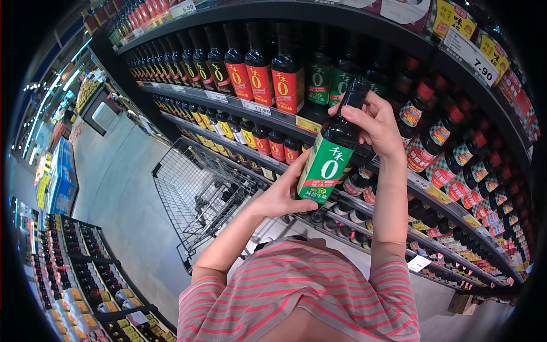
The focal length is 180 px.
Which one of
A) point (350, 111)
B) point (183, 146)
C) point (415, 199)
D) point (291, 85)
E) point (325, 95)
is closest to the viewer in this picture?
point (350, 111)

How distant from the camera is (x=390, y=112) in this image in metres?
0.210

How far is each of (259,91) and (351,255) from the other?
46.93 inches

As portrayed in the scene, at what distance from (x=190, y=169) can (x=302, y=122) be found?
40.83 inches

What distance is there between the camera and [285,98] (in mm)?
358

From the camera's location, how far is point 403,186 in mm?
257

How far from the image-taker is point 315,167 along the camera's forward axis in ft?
0.920

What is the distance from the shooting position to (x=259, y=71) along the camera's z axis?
0.320 m

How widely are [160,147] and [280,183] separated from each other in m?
2.129

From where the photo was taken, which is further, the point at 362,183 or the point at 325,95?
the point at 362,183

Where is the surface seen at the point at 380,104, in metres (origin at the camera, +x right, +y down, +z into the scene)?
(0.156, -0.115, 0.212)

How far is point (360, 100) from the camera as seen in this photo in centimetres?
21.9

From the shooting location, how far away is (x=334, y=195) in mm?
668

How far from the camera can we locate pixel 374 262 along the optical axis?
11.82 inches

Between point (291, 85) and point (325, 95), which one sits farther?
point (325, 95)

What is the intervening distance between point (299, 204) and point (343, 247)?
3.938 ft

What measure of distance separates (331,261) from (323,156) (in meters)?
0.197

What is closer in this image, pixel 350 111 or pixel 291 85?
pixel 350 111

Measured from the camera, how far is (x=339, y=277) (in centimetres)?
25.2

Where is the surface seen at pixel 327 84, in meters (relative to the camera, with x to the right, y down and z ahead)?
(0.114, -0.217, 0.339)

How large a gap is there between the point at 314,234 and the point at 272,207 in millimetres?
1157

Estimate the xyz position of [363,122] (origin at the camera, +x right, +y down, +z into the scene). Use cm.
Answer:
(12.1, -8.1, 21.3)

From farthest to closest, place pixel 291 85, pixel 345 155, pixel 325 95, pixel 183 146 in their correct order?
pixel 183 146 → pixel 325 95 → pixel 291 85 → pixel 345 155
